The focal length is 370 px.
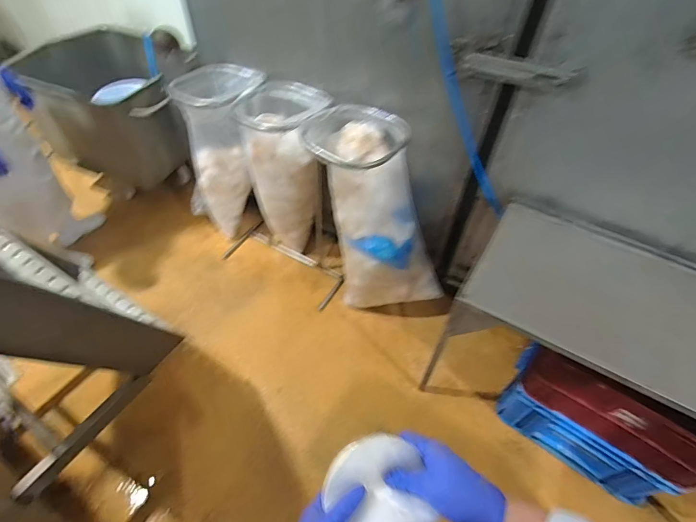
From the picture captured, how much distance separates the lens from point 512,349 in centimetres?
156.0

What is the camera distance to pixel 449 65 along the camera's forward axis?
1097 mm

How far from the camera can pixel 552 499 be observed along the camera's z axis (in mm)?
1265

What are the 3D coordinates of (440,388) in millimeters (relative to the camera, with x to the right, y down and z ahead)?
(357, 494, 1424)

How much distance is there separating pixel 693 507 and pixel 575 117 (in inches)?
56.11

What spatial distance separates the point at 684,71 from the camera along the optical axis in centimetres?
93.5

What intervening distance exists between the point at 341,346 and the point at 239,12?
1.382 metres

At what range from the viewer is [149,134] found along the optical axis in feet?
5.929

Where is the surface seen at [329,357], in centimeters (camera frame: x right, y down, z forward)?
(-7.8, 40.0, 152.4)

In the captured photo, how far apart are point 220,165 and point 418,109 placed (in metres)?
0.902

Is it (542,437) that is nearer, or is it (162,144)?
(542,437)

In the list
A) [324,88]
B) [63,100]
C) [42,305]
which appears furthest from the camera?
[63,100]

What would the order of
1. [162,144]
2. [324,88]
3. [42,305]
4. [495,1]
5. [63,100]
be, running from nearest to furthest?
[42,305] → [495,1] → [324,88] → [63,100] → [162,144]

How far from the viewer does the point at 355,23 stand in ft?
4.063

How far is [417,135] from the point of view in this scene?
4.458ft

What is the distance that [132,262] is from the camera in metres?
1.890

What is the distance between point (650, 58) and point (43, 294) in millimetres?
1663

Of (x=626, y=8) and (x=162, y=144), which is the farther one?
(x=162, y=144)

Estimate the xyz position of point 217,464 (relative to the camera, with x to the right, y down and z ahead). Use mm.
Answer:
(-449, 698, 1266)

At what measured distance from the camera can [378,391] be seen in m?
1.394

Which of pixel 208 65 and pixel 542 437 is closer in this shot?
pixel 542 437

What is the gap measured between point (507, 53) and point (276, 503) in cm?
155.4

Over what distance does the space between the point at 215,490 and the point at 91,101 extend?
1.657m
